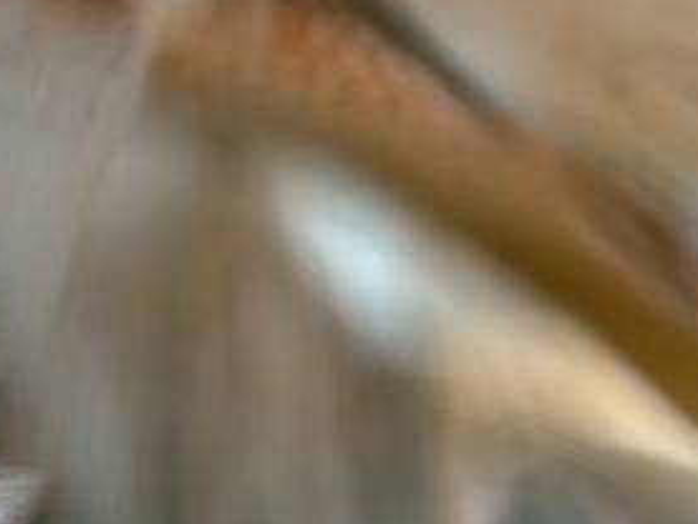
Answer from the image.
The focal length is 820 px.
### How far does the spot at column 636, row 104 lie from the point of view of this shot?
15.1 cm

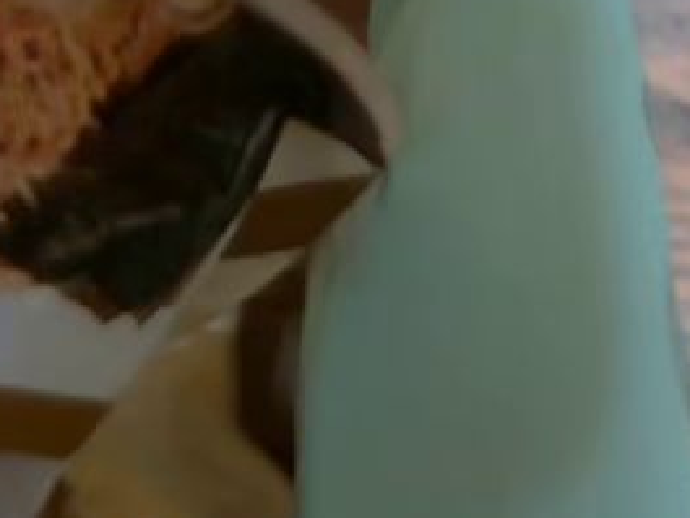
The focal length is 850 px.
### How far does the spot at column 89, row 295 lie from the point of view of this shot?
10.9 cm

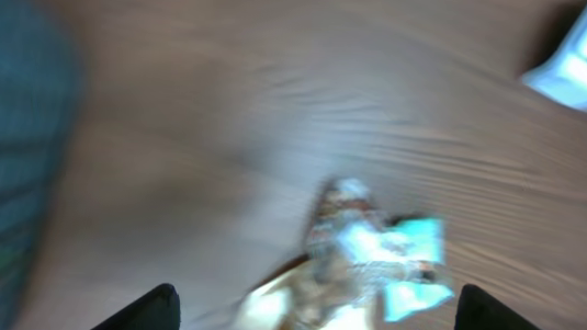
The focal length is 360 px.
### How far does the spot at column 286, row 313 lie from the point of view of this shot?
39.7 cm

